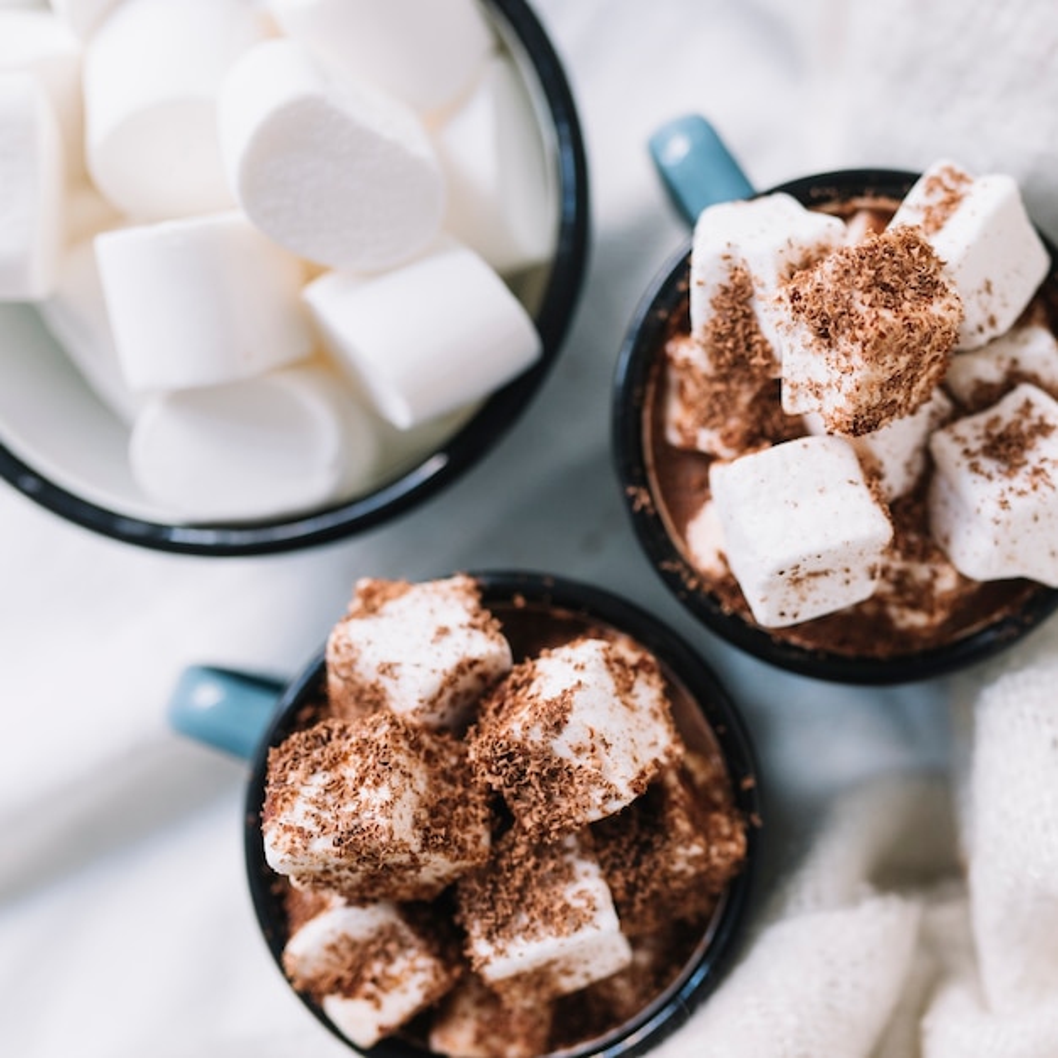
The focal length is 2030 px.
Question: Tell me if the square marshmallow @ (374, 810) would slide into a 0.013 m opening without touching the sides. Return a boolean.
Answer: False

Question: Determine the physical width of the blue handle of bowl @ (223, 708).
Answer: My estimate is 0.013 m.

Question: Whats the length of the white marshmallow @ (254, 447)
Answer: Estimated 0.040 m.

